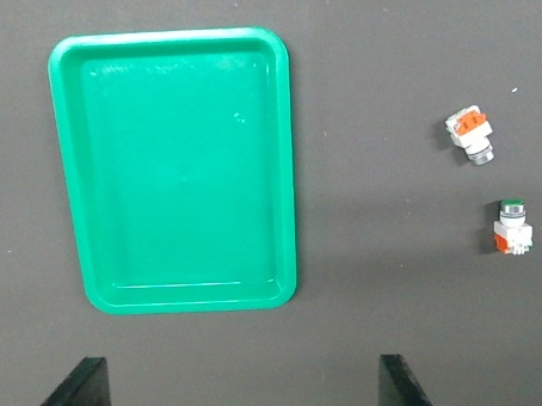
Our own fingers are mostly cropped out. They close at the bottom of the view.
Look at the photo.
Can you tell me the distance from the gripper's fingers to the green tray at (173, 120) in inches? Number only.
17.0

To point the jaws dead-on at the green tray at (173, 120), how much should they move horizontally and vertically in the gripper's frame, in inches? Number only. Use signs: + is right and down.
-4.3, -5.4

